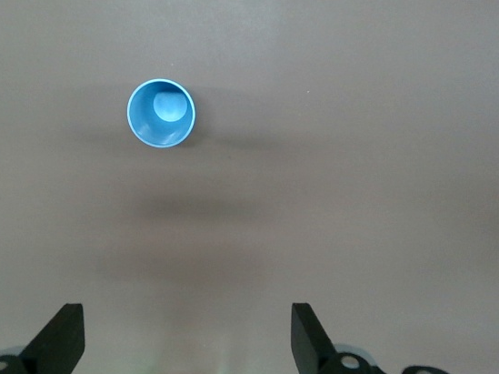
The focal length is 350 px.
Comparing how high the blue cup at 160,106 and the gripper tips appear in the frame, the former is higher.
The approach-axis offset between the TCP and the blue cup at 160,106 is 361 mm.
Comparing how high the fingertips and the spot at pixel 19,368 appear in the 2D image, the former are higher.
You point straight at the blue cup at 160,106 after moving 64 mm to the left and 135 mm up.
